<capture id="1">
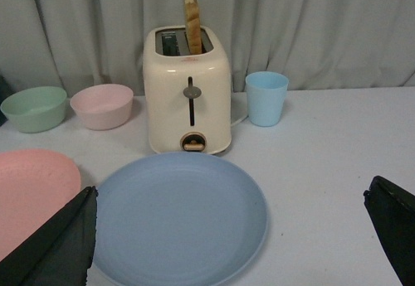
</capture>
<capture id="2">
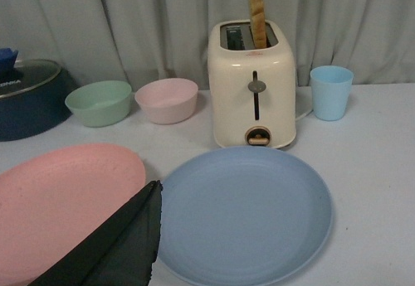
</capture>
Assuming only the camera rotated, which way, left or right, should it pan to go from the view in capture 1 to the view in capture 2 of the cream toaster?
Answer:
Left.
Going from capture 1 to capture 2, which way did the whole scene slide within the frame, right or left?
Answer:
Right.
